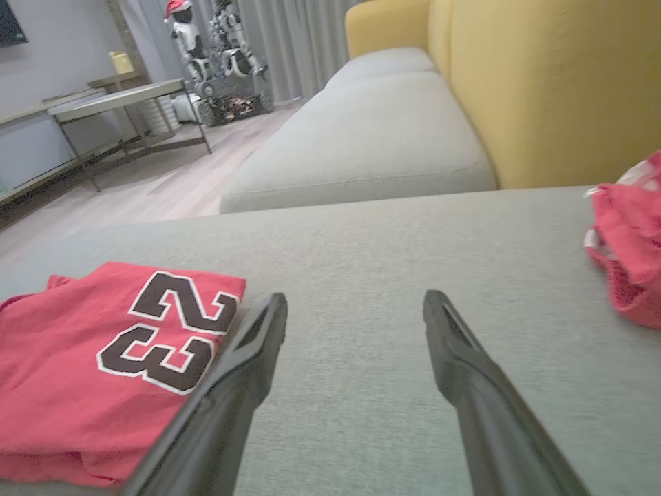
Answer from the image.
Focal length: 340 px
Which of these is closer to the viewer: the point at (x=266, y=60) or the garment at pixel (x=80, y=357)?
the garment at pixel (x=80, y=357)

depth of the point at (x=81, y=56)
It's about 275.3 centimeters away.

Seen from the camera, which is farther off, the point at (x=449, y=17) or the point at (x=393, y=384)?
The point at (x=449, y=17).

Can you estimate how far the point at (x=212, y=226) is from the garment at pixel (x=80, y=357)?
26.4 centimeters

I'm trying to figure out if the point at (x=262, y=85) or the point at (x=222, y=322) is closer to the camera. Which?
The point at (x=222, y=322), it seems.

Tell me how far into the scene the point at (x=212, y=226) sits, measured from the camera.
The camera is 48.4 centimeters from the point at (x=212, y=226).

